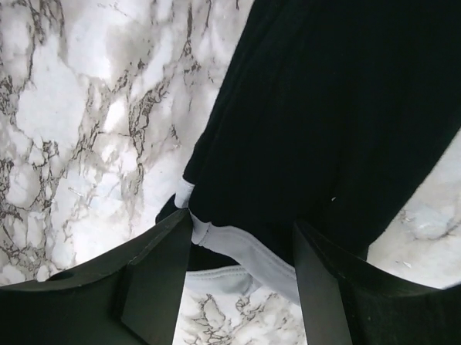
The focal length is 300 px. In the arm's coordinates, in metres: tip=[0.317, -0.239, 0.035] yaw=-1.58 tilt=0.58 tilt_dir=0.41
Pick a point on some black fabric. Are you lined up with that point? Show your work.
Black fabric: at (345, 96)
Going straight down, the gripper lands at: (237, 224)
Offset right in the image ≈ 0.046 m
Offset up in the image ≈ 0.061 m
Image right, in the arm's axes = (cos(yaw), sin(yaw)) = (cos(-1.58), sin(-1.58)) = (-0.009, -1.000)
Image up, in the arm's axes = (-sin(yaw), cos(yaw)) = (1.000, -0.009)
Move = offset right · image right + offset up · image up = 0.046 · (-0.009, -1.000) + 0.061 · (1.000, -0.009) = (0.061, -0.047) m
Target = tip + move = (0.317, -0.239) + (0.061, -0.047) = (0.378, -0.286) m
Length of the move = √(0.061² + (-0.047)²) = 0.077 m
Lined up (within 0.02 m)? 0.077 ≥ 0.02, so no
